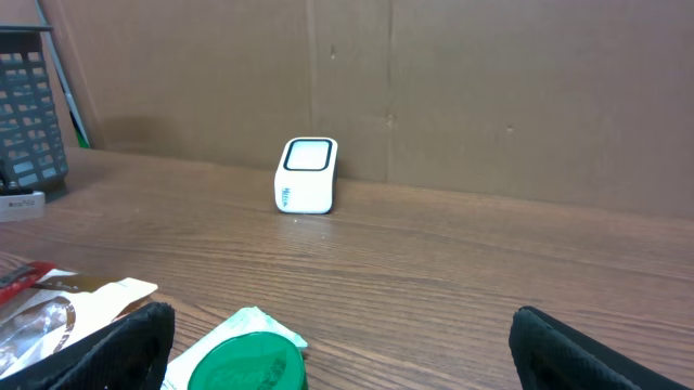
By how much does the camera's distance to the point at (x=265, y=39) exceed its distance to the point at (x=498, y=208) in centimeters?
8.4 cm
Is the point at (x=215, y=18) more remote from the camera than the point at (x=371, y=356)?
yes
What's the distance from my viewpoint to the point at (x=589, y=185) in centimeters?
53.6 cm
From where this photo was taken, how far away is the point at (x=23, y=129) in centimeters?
54.6 cm
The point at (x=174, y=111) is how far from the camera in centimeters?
78.9 cm
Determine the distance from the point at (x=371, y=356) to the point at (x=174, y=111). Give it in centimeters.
71.2 cm
